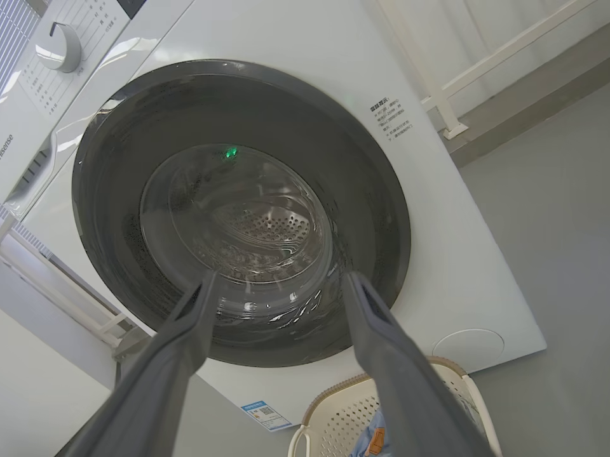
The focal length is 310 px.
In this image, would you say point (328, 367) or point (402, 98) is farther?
point (328, 367)

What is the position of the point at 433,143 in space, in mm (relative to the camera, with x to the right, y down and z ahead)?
(136, -90, 349)

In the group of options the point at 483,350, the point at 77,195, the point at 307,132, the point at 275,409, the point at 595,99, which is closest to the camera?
the point at 307,132

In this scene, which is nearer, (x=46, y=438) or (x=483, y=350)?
(x=483, y=350)

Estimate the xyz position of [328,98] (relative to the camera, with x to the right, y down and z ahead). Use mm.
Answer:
(22, -124, 304)

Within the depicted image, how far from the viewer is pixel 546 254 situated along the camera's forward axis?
646mm

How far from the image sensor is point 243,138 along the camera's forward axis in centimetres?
34.6

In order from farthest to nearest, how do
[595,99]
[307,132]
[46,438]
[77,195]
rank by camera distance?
[46,438], [595,99], [77,195], [307,132]

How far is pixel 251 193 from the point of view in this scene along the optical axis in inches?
16.71

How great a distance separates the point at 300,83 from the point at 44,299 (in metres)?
1.654

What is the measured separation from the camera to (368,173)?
33.6 centimetres

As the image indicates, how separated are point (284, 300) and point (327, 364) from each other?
14.4cm

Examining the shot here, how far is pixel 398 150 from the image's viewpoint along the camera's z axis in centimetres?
35.4

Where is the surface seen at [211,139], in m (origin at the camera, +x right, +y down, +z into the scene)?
(-0.107, -0.101, 0.350)

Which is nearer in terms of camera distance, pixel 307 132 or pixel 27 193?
pixel 307 132

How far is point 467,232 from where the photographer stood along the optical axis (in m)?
0.398

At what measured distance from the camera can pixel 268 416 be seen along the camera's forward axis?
0.629 metres

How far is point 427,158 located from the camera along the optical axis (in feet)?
1.171

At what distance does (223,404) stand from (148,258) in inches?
24.33

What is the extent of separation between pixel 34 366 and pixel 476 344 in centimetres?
157.2

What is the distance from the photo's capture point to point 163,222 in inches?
17.47

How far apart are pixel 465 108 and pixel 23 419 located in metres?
2.158

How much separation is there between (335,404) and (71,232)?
1.642 ft
